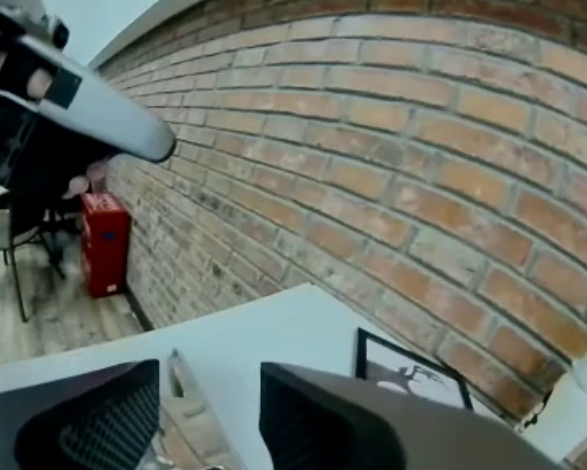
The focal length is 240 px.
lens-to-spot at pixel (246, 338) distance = 11.4 in.
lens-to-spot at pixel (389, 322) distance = 16.5 in.
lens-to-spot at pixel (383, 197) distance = 16.6 in.
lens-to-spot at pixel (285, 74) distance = 19.8 in.
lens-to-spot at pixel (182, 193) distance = 29.4 in.
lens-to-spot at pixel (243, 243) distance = 23.7 in.
